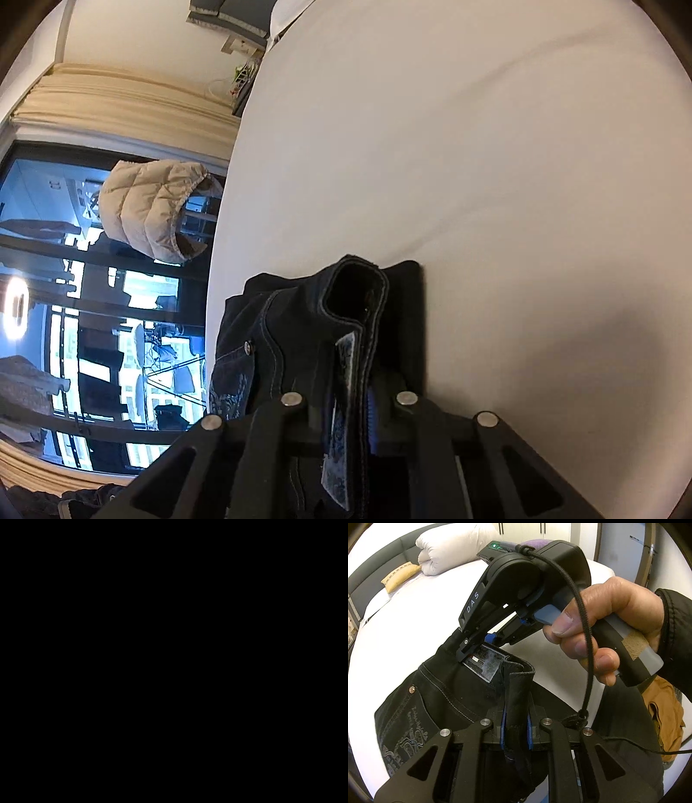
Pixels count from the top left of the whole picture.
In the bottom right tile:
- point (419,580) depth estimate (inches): 24.2
